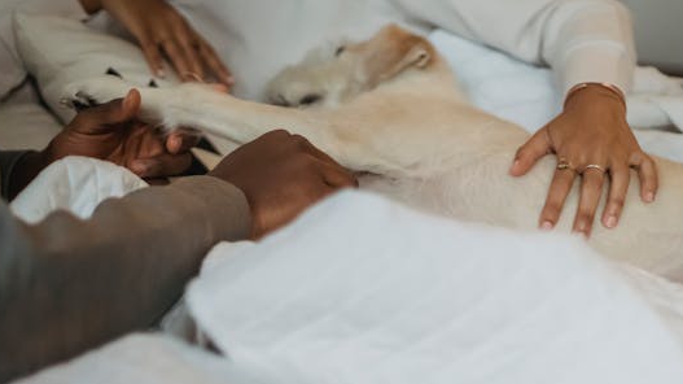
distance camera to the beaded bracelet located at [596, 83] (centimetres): 151
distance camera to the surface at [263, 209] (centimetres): 119
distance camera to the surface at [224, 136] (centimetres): 145
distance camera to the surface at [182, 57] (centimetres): 165
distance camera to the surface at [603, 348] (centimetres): 93
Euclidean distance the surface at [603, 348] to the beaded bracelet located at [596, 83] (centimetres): 65
